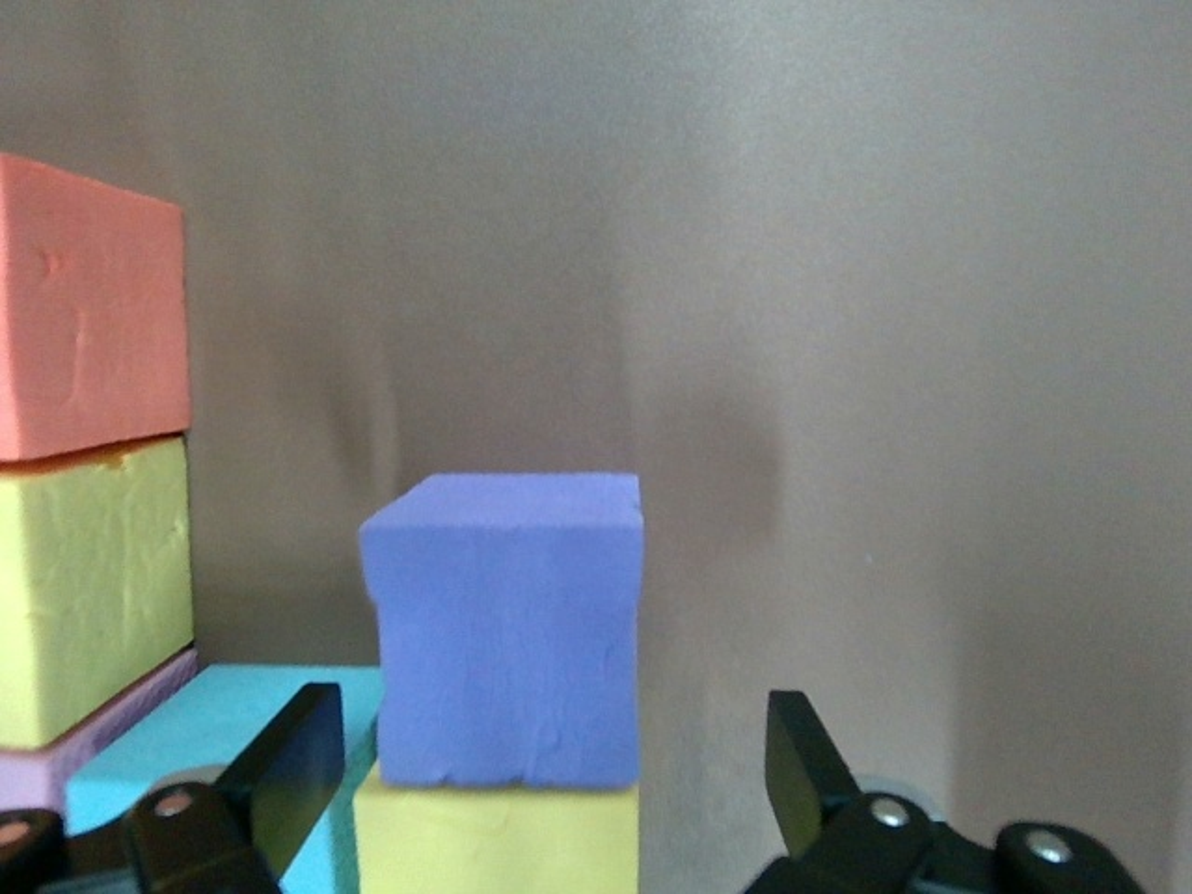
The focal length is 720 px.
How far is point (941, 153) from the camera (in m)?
0.186
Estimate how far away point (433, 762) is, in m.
0.146
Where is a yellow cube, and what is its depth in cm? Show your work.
Position in the image: (90, 596)
Endpoints: (97, 453), (97, 708)
Apparent size = 708 - 453 = 255 px
Actual size: about 6.2 cm
Distance = focal length * actual size / apparent size = 720 * 6.2 / 255 = 17.5 cm
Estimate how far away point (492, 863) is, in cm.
14.5
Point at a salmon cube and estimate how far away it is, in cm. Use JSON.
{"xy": [90, 308], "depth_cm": 16.3}
